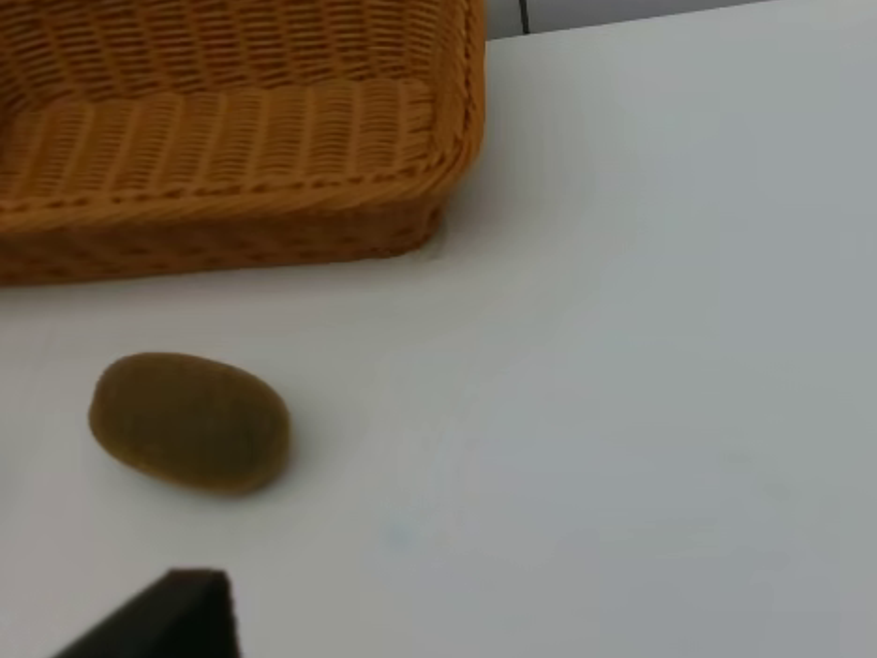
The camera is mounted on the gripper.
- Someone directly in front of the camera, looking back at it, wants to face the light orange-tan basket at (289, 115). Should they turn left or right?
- right
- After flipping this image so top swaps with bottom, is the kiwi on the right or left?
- left
